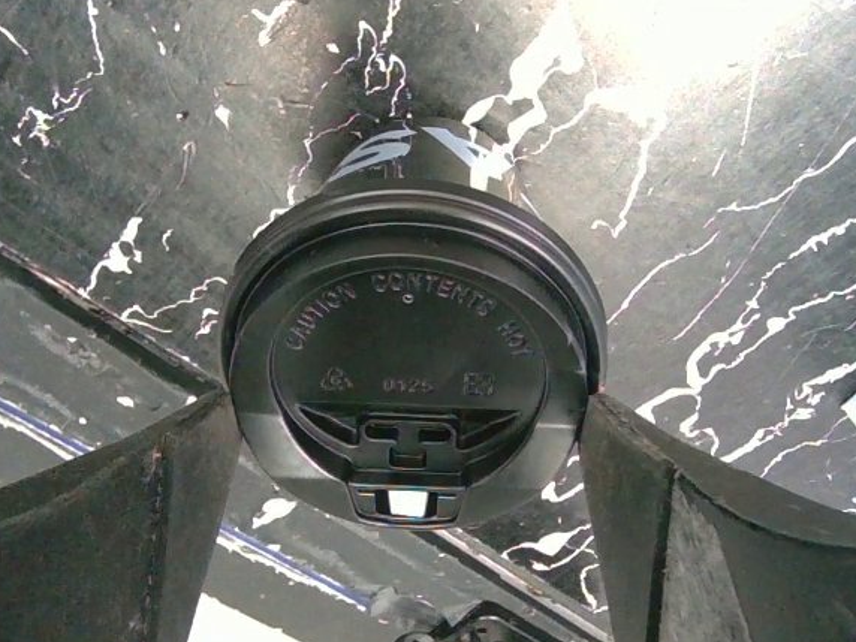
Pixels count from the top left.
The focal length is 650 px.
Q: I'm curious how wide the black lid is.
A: 80 mm.
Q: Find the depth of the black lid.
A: 129 mm.
